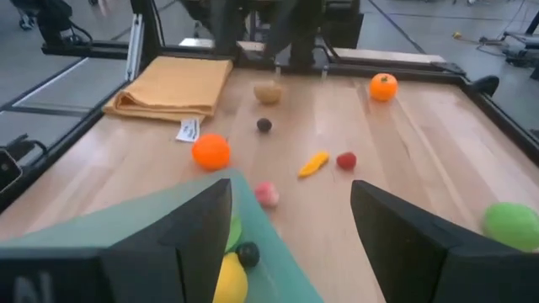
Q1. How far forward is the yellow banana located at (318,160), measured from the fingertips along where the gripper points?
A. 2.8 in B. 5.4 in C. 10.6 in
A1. C

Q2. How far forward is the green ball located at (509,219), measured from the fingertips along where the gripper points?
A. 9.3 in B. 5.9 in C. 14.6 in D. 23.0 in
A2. B

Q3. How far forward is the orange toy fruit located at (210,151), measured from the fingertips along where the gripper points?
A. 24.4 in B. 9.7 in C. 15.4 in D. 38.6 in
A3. B

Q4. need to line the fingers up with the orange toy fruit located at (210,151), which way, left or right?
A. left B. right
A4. A

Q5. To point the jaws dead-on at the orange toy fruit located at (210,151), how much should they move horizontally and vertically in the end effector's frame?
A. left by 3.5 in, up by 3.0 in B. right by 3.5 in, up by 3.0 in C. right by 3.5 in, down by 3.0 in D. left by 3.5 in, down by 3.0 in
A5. D

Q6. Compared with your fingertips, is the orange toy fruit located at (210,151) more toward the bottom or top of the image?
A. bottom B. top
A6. B

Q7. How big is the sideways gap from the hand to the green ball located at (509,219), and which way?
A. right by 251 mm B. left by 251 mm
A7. A

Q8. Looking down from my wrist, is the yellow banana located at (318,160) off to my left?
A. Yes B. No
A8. B

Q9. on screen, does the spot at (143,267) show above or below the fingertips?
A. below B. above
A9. A

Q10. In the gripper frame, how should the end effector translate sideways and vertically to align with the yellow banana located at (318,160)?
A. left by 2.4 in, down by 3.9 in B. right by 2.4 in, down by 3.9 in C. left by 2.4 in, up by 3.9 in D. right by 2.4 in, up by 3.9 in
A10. B

